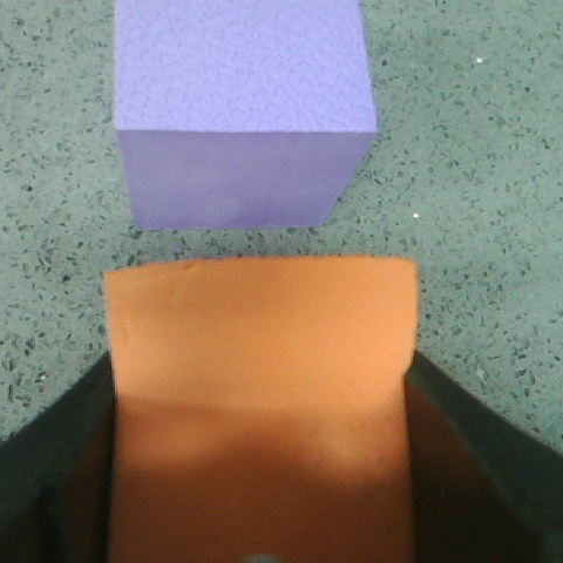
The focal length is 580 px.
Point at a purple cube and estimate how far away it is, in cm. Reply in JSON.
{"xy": [237, 104], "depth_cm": 12.6}
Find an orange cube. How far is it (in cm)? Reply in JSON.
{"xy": [262, 351], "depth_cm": 9.9}
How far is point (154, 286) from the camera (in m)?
0.100
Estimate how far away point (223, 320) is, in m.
0.100
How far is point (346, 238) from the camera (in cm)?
18.6
